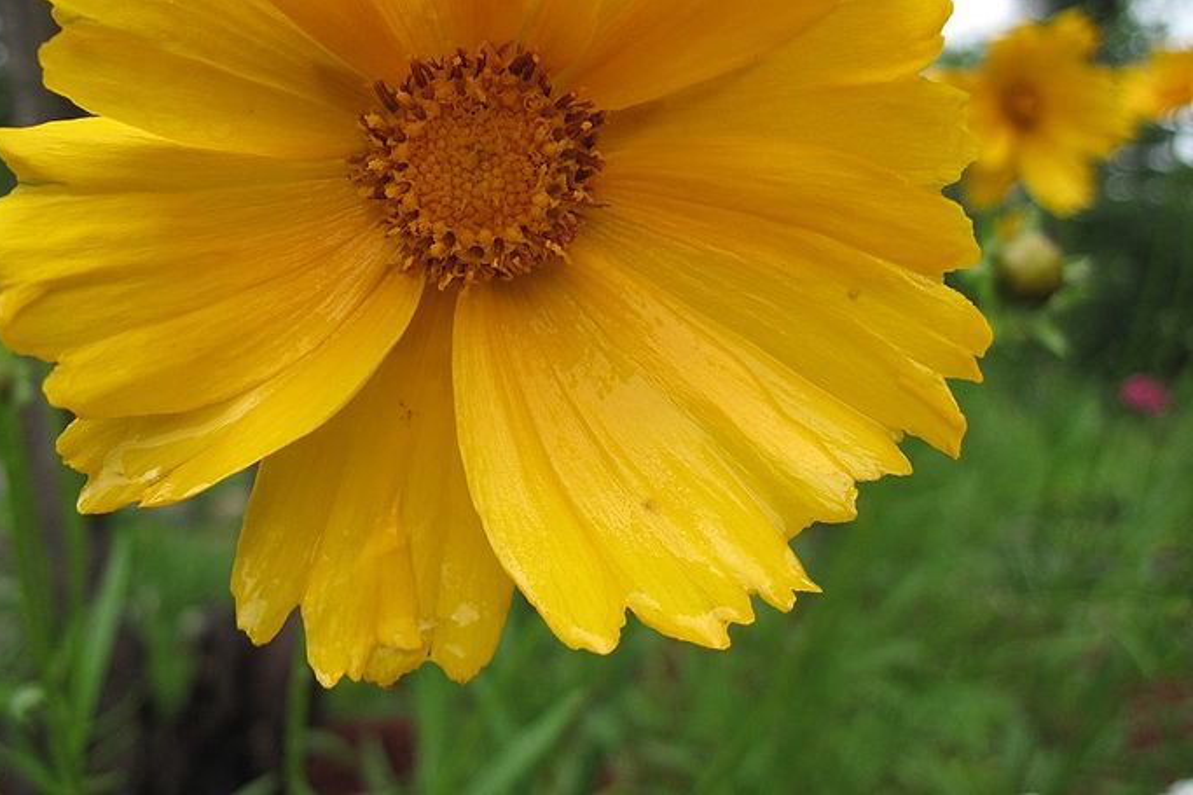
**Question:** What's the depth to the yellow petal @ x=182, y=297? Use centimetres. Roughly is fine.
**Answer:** 9 centimetres

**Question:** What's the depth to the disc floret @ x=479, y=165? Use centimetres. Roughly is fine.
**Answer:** 10 centimetres

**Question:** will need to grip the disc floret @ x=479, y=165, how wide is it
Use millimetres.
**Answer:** 14 millimetres

